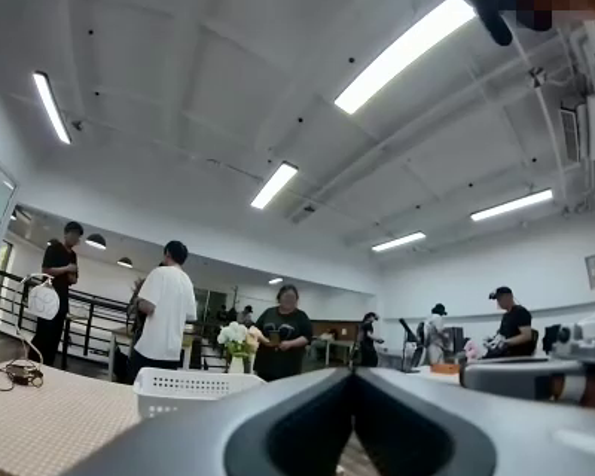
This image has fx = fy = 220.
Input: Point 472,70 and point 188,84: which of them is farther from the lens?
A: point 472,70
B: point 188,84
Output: B
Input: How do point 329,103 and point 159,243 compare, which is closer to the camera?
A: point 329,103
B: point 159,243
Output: A
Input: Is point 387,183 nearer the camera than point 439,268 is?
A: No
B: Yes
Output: B
